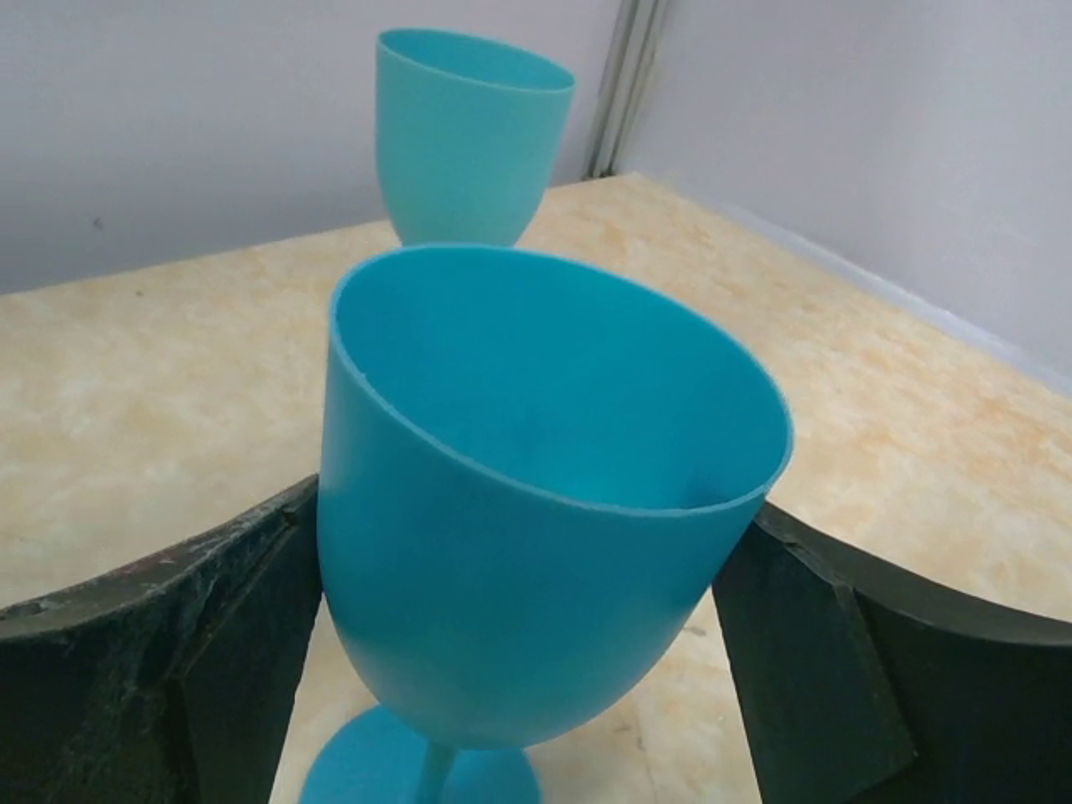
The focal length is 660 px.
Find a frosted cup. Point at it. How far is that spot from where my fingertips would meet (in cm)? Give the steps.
Where the fingertips would meet: at (519, 496), depth ~ 14.9 cm
Frosted cup: at (471, 108), depth ~ 24.4 cm
Ahead = object depth - fingertip depth = 24.4 - 14.9 = 9.5 cm
Right of the fingertips ~ -2.0 cm
Down from the fingertips ~ -13.2 cm
Straight-line distance = sqrt(ahead**2 + right**2 + down**2) = sqrt(9.5**2 + (-2.0)**2 + (-13.2)**2) = 16.4 cm
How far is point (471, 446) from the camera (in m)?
0.16
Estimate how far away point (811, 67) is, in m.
0.59
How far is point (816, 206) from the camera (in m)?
0.63
